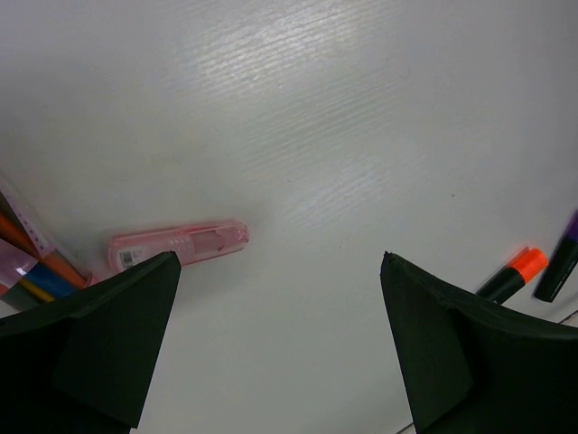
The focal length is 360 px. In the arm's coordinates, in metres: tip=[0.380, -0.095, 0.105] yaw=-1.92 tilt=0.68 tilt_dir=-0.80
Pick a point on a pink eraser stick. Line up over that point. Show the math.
Pink eraser stick: pixel (195, 243)
Where the gripper would land: (235, 210)
Gap right in the image ≈ -0.028 m
Gap up in the image ≈ -0.017 m
Image right, in the arm's axes = (cos(yaw), sin(yaw)) = (cos(-1.92), sin(-1.92)) = (-0.342, -0.940)
Image up, in the arm's axes = (-sin(yaw), cos(yaw)) = (0.940, -0.342)
Move = gap right · image right + gap up · image up = -0.028 · (-0.342, -0.940) + (-0.017) · (0.940, -0.342) = (-0.006, 0.032) m
New position = tip + move = (0.380, -0.095) + (-0.006, 0.032) = (0.374, -0.063) m
Distance to move = √((-0.006)² + 0.032²) = 0.033 m
Lined up to begin with (within 0.02 m)? 0.033 ≥ 0.02, so no
